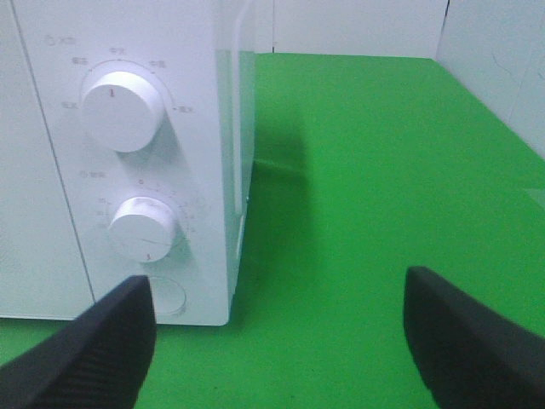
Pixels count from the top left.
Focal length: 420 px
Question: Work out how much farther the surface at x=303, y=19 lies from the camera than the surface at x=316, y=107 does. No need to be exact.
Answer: ~21 cm

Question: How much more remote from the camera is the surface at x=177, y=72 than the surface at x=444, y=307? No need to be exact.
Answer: ~11 cm

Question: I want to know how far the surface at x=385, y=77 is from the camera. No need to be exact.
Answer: ~89 cm

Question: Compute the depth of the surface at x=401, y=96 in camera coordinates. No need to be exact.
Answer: ~79 cm

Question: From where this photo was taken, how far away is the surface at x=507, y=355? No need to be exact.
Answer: ~8 cm

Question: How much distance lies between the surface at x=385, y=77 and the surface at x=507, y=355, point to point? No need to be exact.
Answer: ~87 cm

